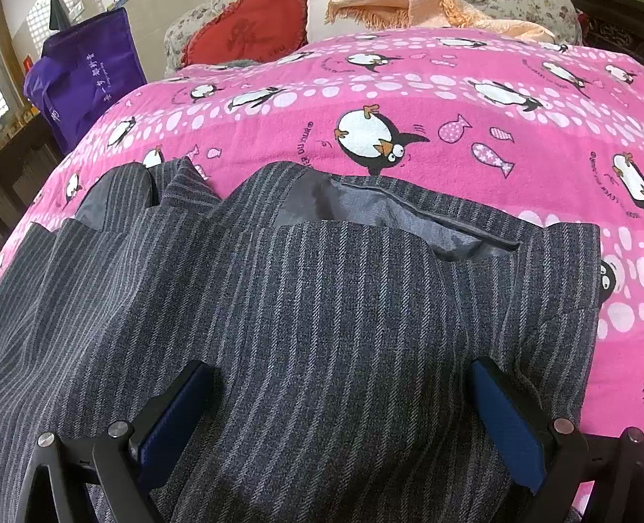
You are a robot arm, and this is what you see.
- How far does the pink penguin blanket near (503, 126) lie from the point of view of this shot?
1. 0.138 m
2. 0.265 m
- 1
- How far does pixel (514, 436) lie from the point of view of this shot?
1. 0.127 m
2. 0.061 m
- 2
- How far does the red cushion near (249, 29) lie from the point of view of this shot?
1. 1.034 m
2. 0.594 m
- 2
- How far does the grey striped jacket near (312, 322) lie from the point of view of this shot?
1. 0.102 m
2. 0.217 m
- 1
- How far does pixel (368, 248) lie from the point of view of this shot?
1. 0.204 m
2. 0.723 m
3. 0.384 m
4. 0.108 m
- 4
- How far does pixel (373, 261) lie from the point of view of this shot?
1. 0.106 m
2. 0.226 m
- 1
